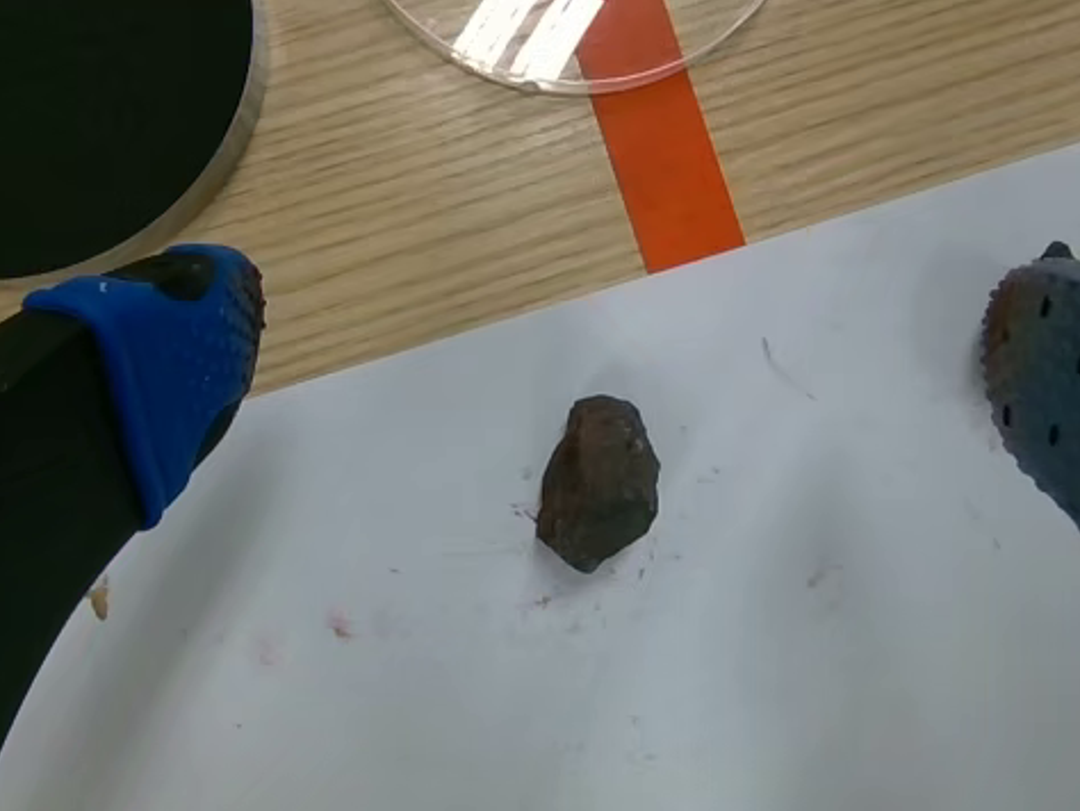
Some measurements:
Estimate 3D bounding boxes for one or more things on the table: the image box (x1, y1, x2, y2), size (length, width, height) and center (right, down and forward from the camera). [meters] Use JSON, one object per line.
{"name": "dark brown rock", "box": [538, 396, 661, 574], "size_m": [0.028, 0.017, 0.023], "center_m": [0.010, 0.013, 0.157]}

